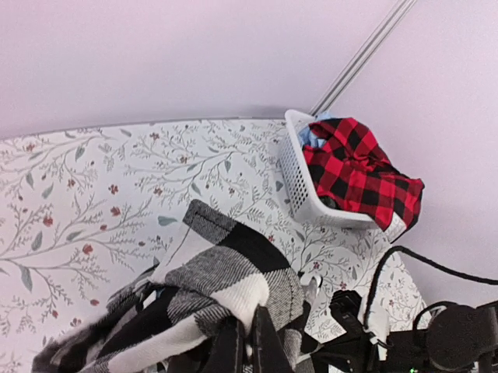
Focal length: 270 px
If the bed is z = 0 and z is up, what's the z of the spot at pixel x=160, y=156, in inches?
Its height is 0 inches.
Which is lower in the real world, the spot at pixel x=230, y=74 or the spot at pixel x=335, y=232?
The spot at pixel x=335, y=232 is lower.
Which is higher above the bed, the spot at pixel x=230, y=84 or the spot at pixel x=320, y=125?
The spot at pixel x=320, y=125 is higher.
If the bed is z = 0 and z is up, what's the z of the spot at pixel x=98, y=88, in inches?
It's 3 inches up.
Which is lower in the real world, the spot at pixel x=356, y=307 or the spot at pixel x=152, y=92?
The spot at pixel x=152, y=92 is lower.
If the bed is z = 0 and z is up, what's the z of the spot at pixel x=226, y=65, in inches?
Its height is 5 inches.
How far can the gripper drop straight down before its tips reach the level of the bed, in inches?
The tips are 11 inches up.
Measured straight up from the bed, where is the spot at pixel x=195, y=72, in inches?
It's 4 inches up.
